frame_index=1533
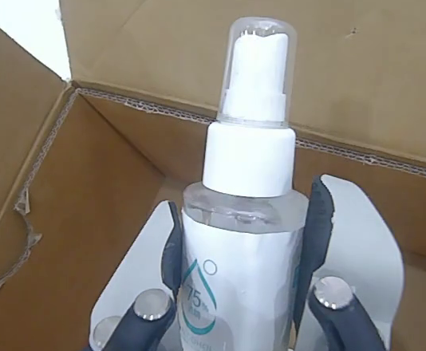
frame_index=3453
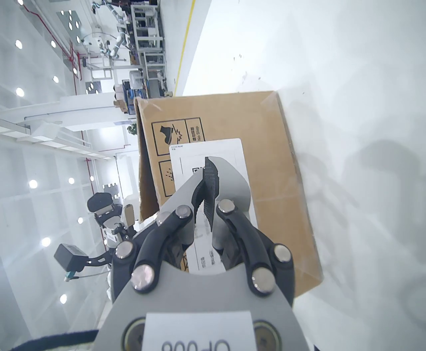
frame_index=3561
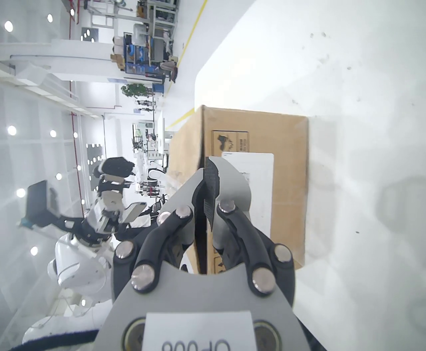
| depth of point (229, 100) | 0.438 metres. |
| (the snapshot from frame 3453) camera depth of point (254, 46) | 0.198 metres. |
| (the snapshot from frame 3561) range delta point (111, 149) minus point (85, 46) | 2.311 metres. |
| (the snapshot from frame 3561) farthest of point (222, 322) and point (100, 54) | Point (100, 54). |
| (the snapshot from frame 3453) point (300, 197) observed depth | 0.169 metres. |
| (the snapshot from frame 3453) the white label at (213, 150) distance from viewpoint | 0.150 metres. |
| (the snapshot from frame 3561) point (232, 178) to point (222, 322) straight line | 0.069 metres. |
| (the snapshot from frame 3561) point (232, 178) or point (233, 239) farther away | Point (232, 178). |
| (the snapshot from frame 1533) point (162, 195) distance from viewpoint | 0.385 metres. |
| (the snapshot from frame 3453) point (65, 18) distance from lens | 4.339 metres. |
